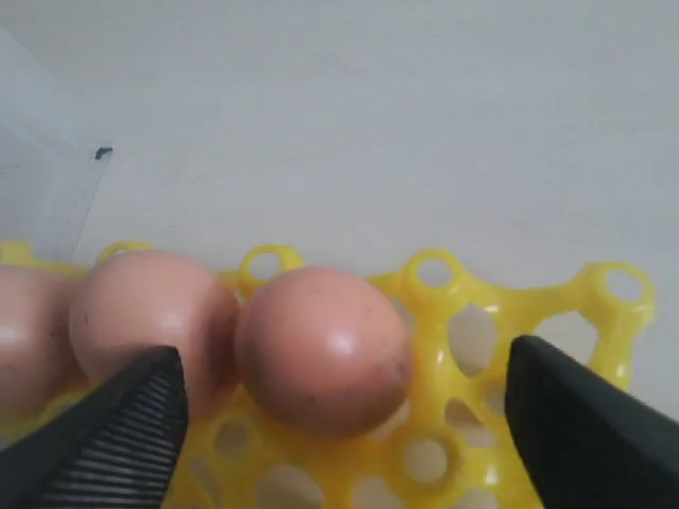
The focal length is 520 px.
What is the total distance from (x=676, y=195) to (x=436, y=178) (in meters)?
0.086

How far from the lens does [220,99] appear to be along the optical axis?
0.243 metres

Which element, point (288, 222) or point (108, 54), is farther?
point (108, 54)

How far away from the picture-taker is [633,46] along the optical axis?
0.727ft

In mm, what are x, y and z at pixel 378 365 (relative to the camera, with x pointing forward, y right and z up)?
(123, 10, -31)

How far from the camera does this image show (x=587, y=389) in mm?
91

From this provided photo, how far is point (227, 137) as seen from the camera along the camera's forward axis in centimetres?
23.4

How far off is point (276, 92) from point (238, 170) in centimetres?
4.2

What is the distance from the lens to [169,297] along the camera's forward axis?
0.442 feet

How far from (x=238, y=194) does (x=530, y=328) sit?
5.01 inches

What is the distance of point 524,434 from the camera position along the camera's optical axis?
0.111 m

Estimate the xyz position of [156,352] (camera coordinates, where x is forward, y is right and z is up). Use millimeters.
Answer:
(111, -38, -25)

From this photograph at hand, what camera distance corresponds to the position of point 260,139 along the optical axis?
0.231m

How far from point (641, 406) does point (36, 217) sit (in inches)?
8.68

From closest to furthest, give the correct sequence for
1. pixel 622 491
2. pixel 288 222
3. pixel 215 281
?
pixel 622 491 < pixel 215 281 < pixel 288 222

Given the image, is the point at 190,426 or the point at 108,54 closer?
the point at 190,426

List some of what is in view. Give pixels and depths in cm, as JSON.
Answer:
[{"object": "tray egg", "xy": [318, 344], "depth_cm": 12.2}]

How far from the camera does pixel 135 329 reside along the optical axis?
0.130 meters
